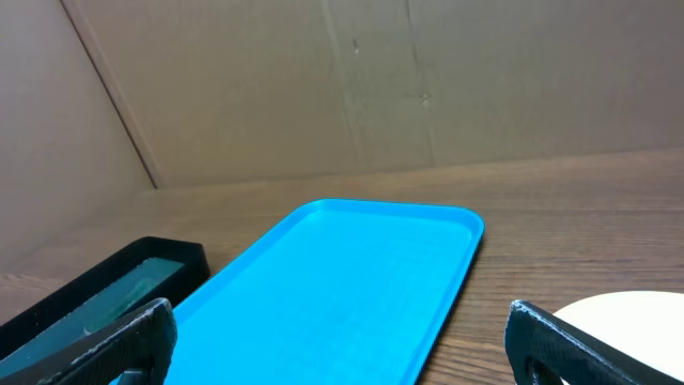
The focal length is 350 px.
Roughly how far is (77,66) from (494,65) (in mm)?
986

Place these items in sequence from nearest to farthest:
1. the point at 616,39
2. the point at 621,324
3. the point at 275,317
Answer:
the point at 621,324
the point at 275,317
the point at 616,39

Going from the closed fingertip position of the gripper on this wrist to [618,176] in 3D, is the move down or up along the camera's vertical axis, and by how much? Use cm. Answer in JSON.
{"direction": "up", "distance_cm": 5.3}

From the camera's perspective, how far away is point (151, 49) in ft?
2.58

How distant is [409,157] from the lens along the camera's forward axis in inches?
25.01

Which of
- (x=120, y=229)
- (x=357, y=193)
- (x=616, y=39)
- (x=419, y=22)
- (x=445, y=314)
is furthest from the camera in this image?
(x=120, y=229)

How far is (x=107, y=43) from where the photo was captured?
0.84m

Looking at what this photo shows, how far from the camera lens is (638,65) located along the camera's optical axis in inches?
17.49

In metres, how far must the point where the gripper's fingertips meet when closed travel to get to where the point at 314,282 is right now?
0.33

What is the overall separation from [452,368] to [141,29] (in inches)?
34.95

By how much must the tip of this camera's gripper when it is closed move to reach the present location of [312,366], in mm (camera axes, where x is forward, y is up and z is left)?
(211, -120, 23)

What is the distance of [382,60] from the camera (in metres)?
0.58

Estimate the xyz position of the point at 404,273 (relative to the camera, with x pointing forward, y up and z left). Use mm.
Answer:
(384, -91, -73)

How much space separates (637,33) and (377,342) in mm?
491

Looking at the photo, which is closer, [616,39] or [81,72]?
[616,39]

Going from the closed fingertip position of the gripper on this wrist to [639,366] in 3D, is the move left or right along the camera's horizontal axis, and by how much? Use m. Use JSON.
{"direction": "right", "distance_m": 0.052}

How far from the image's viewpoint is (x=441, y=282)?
0.35m

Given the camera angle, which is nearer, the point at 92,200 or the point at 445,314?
the point at 445,314

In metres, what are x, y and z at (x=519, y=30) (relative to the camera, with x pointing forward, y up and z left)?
(0.480, 0.225, -0.253)

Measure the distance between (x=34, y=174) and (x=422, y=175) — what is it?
897 millimetres

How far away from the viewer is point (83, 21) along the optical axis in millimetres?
840

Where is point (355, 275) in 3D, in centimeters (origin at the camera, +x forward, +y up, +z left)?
(40.3, -9.7, -1.9)

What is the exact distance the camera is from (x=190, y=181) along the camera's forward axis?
0.94m

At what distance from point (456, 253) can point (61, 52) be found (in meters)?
1.03

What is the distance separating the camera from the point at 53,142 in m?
0.85

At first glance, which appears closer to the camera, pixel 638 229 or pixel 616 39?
pixel 638 229

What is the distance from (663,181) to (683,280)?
18.2 centimetres
